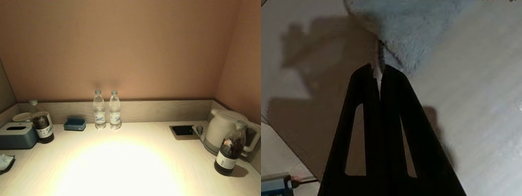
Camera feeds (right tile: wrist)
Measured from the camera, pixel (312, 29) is 9.7 inches away.
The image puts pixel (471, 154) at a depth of 9.1 inches.
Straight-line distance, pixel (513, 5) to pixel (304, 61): 5.9 inches.
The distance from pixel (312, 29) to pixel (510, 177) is 6.8 inches.
